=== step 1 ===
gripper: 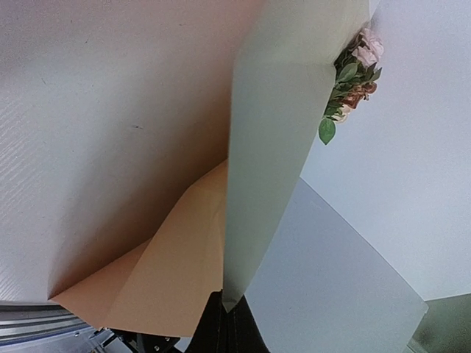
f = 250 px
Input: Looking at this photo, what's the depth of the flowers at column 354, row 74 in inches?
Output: 14.3
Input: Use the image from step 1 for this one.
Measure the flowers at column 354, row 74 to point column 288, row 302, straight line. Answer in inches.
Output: 30.7
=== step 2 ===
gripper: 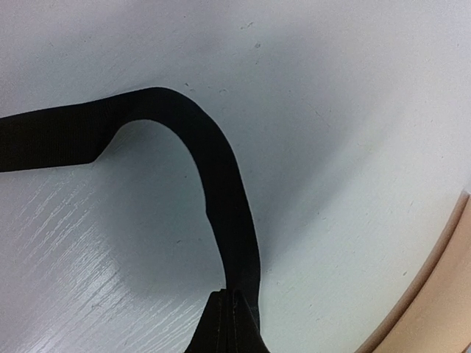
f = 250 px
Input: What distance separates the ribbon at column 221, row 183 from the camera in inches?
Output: 4.3
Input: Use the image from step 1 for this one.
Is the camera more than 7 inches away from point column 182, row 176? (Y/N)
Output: Y
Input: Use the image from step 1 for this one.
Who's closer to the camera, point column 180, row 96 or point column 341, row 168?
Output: point column 180, row 96
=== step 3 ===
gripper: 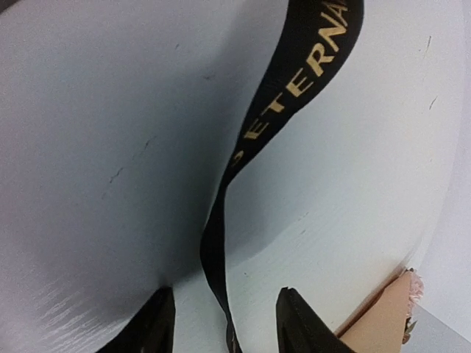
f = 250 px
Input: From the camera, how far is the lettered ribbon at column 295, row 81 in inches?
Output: 3.4
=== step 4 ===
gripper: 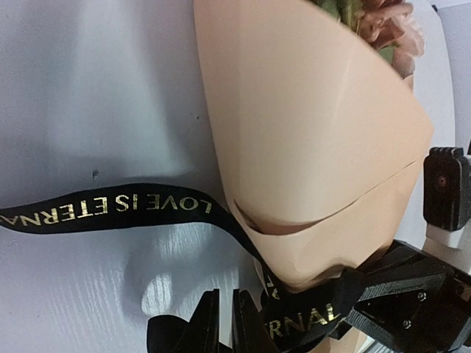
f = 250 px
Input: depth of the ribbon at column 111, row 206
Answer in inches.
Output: 4.4
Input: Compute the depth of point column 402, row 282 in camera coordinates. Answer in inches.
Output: 4.4
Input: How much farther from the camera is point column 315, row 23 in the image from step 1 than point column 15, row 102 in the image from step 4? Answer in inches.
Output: 5.5
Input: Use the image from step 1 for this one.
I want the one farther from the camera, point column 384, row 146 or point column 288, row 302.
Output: point column 288, row 302
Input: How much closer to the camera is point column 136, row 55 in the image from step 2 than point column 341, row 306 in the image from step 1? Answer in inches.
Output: 28.2
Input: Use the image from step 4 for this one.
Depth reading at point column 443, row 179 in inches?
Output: 4.9
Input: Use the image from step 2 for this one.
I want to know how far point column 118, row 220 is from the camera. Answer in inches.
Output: 4.0
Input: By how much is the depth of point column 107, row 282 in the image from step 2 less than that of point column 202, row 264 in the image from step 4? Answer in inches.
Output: 1.6
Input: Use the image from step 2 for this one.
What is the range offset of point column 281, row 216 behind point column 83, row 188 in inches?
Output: 1.0
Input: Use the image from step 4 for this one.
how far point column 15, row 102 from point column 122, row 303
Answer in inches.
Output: 4.8
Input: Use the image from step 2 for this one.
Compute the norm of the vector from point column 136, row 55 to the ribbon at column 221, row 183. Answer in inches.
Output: 2.6
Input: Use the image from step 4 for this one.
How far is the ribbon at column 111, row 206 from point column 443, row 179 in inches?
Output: 7.8
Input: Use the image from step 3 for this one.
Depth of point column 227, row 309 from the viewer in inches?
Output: 4.7
